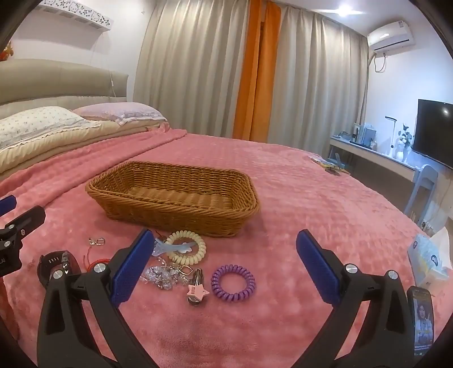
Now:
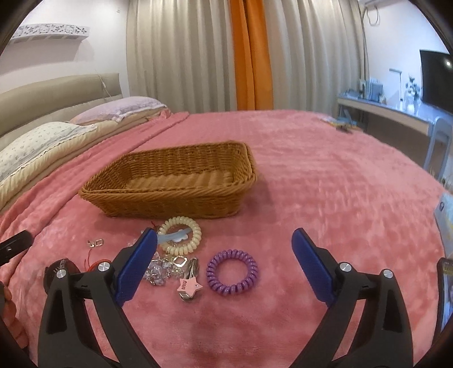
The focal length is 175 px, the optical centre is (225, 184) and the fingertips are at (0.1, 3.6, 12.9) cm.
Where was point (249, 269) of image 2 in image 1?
[248, 282]
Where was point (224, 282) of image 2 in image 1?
[227, 290]
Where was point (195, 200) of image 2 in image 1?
[204, 218]
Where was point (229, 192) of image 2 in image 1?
[237, 216]
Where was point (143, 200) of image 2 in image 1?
[155, 210]
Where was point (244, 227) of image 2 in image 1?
[242, 247]
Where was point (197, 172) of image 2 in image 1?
[198, 193]
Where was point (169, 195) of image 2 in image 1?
[183, 210]
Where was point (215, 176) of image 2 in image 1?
[215, 199]
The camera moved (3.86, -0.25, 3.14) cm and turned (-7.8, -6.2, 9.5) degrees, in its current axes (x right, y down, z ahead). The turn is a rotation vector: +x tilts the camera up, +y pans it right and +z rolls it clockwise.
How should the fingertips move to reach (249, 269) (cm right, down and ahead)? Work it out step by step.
Same point in image 1: (248, 282)
Lens distortion: too large to triangulate
Depth ≈ 15.7 cm
Right of the camera ≈ 2.3 cm
Down from the camera ≈ 8.5 cm
From the fingertips = (right, down, depth) - fingertips = (2.3, 8.5, 15.7) - (0.1, 3.6, 12.9) = (2.2, 4.9, 2.8) cm
If I closed now, would that point be between the fingertips? no
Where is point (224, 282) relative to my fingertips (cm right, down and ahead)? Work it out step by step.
Same point in image 1: (227, 290)
Lens distortion: too large to triangulate
Depth ≈ 15.1 cm
Right of the camera ≈ -0.2 cm
Down from the camera ≈ 9.5 cm
From the fingertips = (right, down, depth) - fingertips = (-0.2, 9.5, 15.1) - (0.1, 3.6, 12.9) = (-0.3, 5.9, 2.2) cm
If I closed now, would that point be between the fingertips? no
